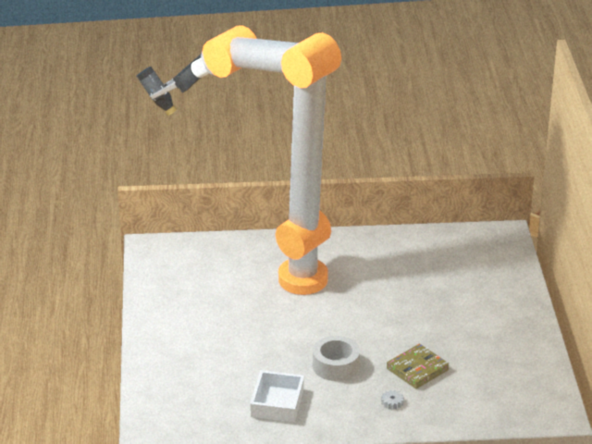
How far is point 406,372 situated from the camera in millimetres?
4045

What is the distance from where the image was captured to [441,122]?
6276mm

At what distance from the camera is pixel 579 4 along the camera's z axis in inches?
277.34

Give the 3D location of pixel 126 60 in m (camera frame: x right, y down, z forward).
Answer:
(-0.651, -0.619, 6.648)

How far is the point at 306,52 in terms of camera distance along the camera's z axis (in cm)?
394.5

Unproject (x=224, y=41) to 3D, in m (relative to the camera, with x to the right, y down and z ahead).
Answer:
(-0.174, -0.439, 4.208)

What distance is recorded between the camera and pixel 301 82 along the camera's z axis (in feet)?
13.063

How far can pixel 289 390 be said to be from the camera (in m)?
4.019

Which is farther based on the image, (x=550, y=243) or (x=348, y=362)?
(x=550, y=243)

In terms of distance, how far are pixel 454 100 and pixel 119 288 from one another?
5.350 feet

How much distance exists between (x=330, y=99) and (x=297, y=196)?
2.256m

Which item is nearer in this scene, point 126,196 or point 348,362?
point 348,362

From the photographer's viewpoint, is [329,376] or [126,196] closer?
[329,376]

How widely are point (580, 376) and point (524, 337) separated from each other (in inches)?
6.62

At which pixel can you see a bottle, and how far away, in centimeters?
[154,87], 441.0 centimeters

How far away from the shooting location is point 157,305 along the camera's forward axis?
4291 millimetres

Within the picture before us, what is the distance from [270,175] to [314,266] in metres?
1.688

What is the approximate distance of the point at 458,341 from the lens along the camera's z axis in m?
4.176

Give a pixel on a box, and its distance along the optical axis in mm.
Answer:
[417, 365], 4065 mm
